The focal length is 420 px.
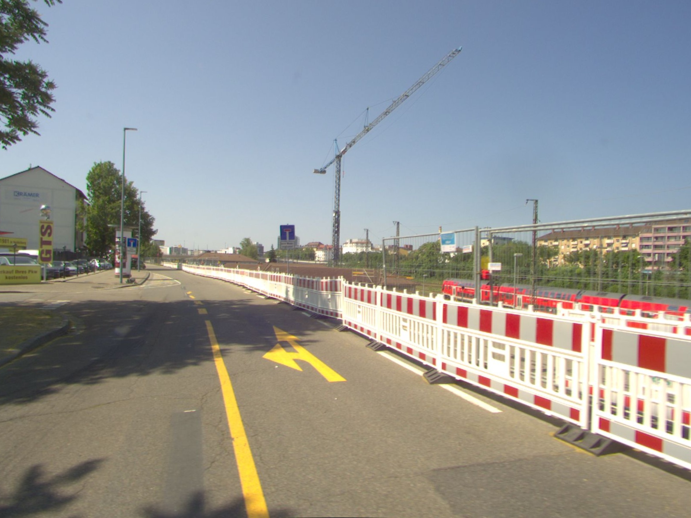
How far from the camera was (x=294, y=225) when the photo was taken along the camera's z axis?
17151mm

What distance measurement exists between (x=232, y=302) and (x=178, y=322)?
5.27m

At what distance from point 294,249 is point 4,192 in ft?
229

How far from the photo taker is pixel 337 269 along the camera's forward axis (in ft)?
253

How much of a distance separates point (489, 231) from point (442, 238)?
1124 millimetres

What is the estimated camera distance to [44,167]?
6581 cm

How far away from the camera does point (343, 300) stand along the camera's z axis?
9864mm

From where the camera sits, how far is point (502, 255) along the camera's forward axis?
5.51 meters

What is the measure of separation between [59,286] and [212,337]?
20.8 metres

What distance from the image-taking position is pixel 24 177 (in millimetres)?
64841

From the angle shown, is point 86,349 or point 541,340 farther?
point 86,349

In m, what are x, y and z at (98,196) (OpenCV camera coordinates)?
(-39.98, -9.74, 67.77)

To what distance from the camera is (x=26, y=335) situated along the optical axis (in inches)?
311

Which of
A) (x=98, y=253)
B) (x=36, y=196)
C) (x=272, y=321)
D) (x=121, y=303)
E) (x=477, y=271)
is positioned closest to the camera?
(x=477, y=271)

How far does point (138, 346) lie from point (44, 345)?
1794 millimetres

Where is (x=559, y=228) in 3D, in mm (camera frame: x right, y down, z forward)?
(2475, -335, 4971)

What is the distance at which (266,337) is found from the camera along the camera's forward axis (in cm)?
871

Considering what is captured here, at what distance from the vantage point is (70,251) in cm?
6225

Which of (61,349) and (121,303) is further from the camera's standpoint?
(121,303)

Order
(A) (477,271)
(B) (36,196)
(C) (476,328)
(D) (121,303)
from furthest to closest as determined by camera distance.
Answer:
1. (B) (36,196)
2. (D) (121,303)
3. (A) (477,271)
4. (C) (476,328)

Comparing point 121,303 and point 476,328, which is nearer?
point 476,328

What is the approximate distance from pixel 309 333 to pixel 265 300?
327 inches

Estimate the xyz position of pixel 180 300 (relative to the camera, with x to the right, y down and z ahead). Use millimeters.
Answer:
(-6558, 1588, 16653)
